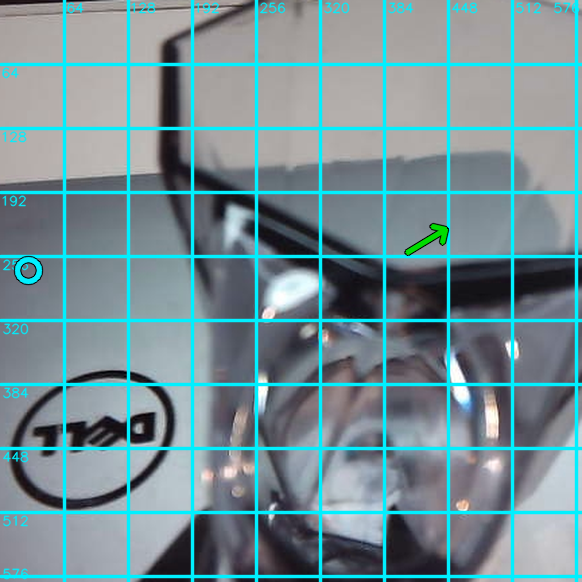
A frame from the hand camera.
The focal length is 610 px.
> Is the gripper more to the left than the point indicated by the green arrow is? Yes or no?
yes
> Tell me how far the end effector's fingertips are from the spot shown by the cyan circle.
roughly 147 mm
